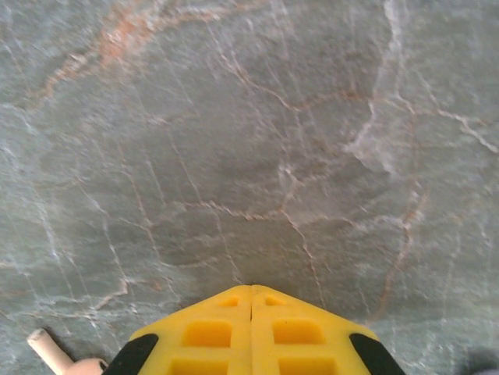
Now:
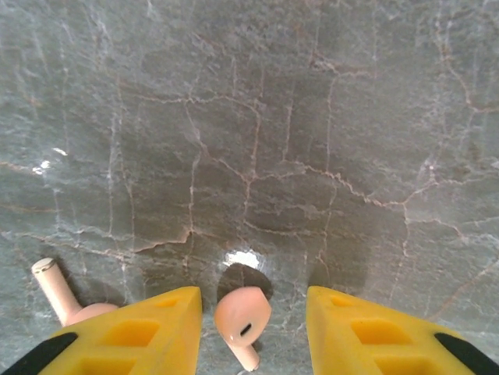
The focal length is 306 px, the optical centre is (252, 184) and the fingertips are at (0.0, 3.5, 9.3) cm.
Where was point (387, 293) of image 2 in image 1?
[317, 298]
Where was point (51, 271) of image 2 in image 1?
[43, 339]
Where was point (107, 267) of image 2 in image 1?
[82, 326]
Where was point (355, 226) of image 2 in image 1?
[251, 243]
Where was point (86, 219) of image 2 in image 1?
[53, 291]
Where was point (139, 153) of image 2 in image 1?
[66, 230]
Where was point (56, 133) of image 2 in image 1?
[11, 232]
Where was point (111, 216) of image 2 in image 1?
[68, 284]
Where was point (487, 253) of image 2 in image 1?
[394, 235]
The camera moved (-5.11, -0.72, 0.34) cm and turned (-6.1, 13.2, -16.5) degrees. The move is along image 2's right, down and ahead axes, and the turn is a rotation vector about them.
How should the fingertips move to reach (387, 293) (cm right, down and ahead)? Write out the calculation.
Same point in image 1: (317, 298)
Lens distortion: small
With the camera's turn undone = (317, 298) rotated by (6.1, -13.2, 16.5) degrees = (217, 265)
Shift in x = 217 - 387 = -170 px
Pixels from centre = 217 - 252 = -35 px
Depth = (focal length · move right - pixels from centre · move ahead) / shift = (306 · (-5.11) - (-35) · 0.34) / (-170) = (-1563.66 - (-11.9)) / (-170) = -1551.76 / (-170) = 9.1 cm
Right of the camera = (x - centre x) · depth / focal length = (387 - 252) · 9.1 / 306 = 4.0 cm
Down from the camera = (y - centre y) · depth / focal length = (293 - 184) · 9.1 / 306 = 3.2 cm
From the fingertips = (right, down, depth) - fingertips = (4.0, 3.2, 9.1) - (0.0, 3.5, 9.3) = (4.0, -0.3, -0.2) cm
Would the fingertips close on that exact spot? maybe
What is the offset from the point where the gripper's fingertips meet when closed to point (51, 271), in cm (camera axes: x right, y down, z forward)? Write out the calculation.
Same point in image 1: (43, 339)
Lens distortion: small
With the camera's turn undone = (43, 339) rotated by (6.1, -13.2, 16.5) degrees = (-110, 243)
Shift in x = -110 - 51 = -161 px
Pixels from centre = -110 - 252 = -362 px
Depth = (focal length · move right - pixels from centre · move ahead) / shift = (306 · (-5.11) - (-362) · 0.34) / (-161) = (-1563.66 - (-123.08)) / (-161) = -1440.58 / (-161) = 8.9 cm
Right of the camera = (x - centre x) · depth / focal length = (51 - 252) · 8.9 / 306 = -5.8 cm
Down from the camera = (y - centre y) · depth / focal length = (271 - 184) · 8.9 / 306 = 2.5 cm
From the fingertips = (right, down, depth) - fingertips = (-5.8, 2.5, 8.9) - (0.0, 3.5, 9.3) = (-5.8, -1.0, -0.4) cm
Would the fingertips close on that exact spot? no
